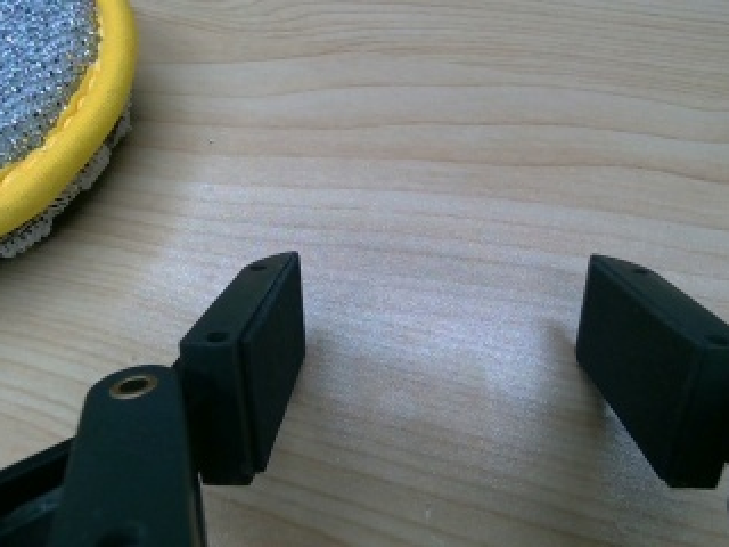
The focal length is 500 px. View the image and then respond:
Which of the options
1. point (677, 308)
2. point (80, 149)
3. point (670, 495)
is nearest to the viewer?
point (677, 308)

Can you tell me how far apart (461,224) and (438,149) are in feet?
0.083

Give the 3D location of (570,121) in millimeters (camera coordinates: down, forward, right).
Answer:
(-44, 138, 60)

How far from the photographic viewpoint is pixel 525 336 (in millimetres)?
110

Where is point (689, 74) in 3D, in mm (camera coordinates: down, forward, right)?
(-61, 144, 100)

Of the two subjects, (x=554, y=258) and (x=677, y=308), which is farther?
(x=554, y=258)

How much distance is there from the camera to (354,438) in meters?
0.103

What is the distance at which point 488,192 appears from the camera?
0.423ft

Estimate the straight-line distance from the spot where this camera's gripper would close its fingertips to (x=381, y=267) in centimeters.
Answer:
1.8

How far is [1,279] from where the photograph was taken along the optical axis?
126mm

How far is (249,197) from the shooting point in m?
0.132

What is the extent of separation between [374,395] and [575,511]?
0.046 metres

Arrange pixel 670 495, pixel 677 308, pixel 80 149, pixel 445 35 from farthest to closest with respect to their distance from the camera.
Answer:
1. pixel 445 35
2. pixel 80 149
3. pixel 670 495
4. pixel 677 308

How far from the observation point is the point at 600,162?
0.131 meters

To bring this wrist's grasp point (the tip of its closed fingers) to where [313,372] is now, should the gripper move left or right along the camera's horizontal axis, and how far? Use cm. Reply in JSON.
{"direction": "left", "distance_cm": 2.9}

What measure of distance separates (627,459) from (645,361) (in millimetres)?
37

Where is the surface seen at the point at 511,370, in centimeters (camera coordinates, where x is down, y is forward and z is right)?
(2.1, 10.7, 3.2)

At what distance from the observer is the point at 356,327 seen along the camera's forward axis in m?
0.114

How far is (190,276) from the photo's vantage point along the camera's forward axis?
0.123m

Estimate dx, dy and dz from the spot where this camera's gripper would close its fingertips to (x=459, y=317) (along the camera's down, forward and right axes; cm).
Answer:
(0.4, 0.2, 0.4)

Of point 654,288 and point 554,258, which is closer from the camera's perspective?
point 654,288

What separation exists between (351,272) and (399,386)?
0.099 feet

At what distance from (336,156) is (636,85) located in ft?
0.307

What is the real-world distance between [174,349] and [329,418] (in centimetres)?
3.9

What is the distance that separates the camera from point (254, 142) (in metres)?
0.141

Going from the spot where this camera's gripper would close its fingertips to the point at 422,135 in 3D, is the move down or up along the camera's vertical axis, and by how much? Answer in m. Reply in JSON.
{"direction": "up", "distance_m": 0.045}

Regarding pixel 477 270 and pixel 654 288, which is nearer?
pixel 654 288
